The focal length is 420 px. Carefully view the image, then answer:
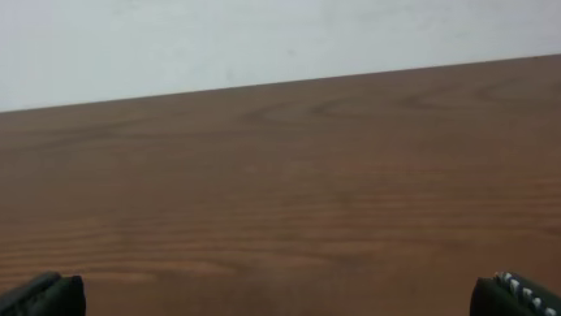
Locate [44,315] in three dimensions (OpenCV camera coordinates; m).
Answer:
(-0.046, 0.031, 0.082)

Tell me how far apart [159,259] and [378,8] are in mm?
427

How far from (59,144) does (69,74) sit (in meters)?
0.131

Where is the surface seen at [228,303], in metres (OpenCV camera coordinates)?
(-0.037, 0.102, 0.300)

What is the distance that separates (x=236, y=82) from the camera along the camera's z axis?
613 mm

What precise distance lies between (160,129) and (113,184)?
0.111 m

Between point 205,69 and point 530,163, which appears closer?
point 530,163

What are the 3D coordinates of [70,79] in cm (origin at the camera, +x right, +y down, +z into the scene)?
(-30.0, -11.2, 60.1)

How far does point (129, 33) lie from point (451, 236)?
47.3 centimetres

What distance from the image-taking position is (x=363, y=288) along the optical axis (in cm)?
29.9

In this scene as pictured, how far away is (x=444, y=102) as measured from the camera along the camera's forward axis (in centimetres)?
51.9

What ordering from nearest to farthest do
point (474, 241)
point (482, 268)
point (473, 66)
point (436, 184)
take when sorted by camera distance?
1. point (482, 268)
2. point (474, 241)
3. point (436, 184)
4. point (473, 66)

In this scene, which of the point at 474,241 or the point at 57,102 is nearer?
the point at 474,241

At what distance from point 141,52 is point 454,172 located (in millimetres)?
434

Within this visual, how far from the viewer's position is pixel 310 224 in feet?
1.179

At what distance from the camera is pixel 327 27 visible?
575 millimetres

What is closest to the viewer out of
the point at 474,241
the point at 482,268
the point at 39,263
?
the point at 482,268

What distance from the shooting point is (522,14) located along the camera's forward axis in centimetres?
57.8

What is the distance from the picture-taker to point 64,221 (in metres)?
0.393

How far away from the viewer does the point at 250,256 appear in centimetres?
33.4

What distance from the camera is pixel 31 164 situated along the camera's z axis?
486 millimetres

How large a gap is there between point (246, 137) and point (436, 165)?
0.686ft

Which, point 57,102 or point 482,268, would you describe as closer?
point 482,268
